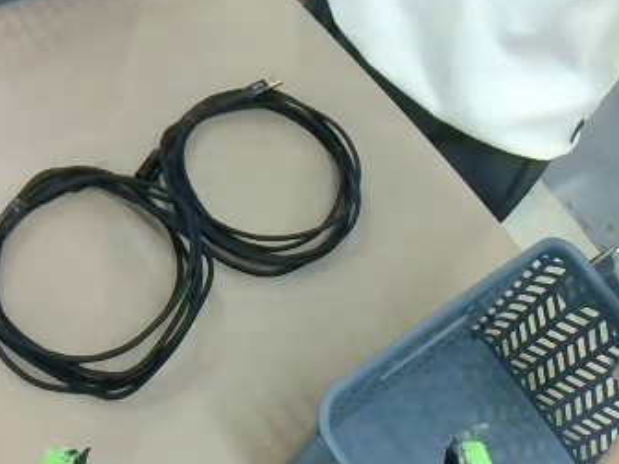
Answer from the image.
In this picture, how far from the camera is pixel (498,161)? About 62.6 centimetres.
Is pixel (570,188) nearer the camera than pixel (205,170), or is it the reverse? Pixel (205,170).
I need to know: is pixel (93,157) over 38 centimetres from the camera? Yes.
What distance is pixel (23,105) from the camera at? About 50.7 centimetres.
